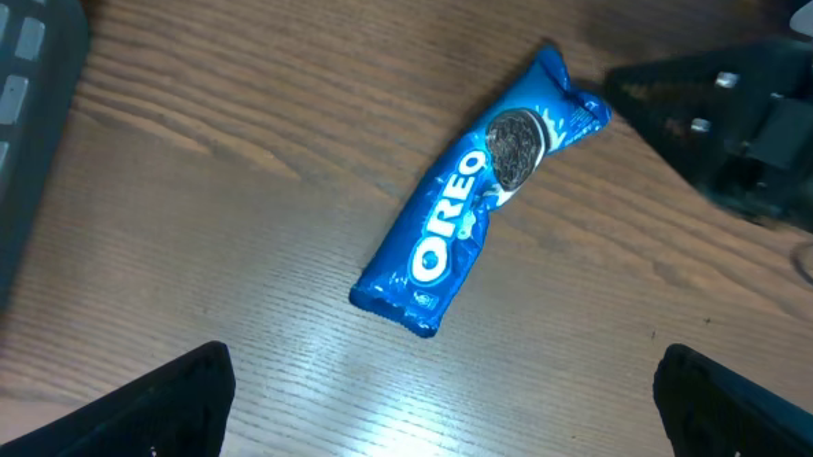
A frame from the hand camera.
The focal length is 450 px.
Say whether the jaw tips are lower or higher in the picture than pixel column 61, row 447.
higher

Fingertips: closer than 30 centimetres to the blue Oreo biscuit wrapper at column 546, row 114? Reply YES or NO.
YES

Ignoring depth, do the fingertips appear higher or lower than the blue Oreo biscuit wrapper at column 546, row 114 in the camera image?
lower

